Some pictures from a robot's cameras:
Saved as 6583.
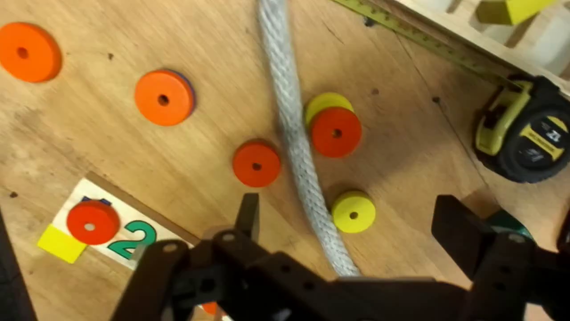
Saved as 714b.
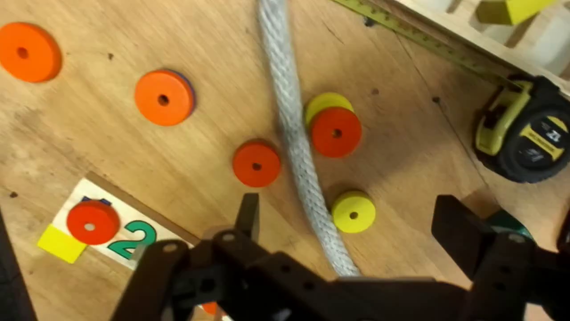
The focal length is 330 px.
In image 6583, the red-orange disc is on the left.
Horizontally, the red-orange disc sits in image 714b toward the left.
